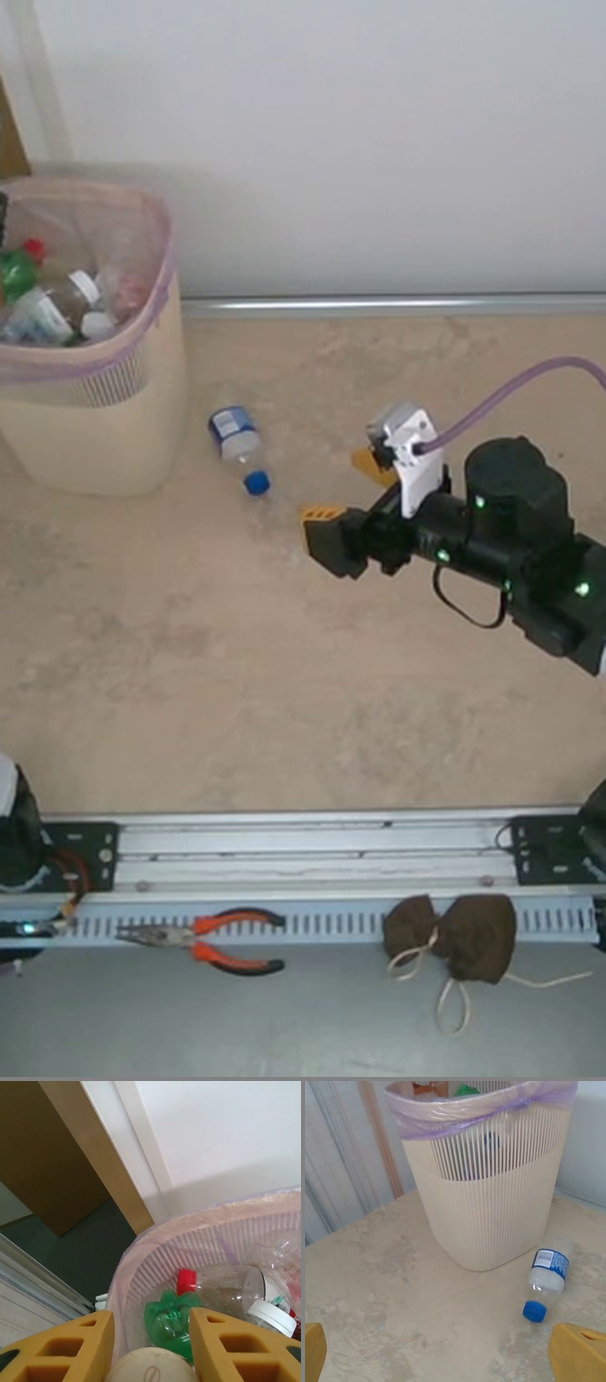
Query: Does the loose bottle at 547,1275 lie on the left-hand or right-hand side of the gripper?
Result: right
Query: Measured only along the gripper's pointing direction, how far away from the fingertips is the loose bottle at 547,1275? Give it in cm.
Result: 26.5
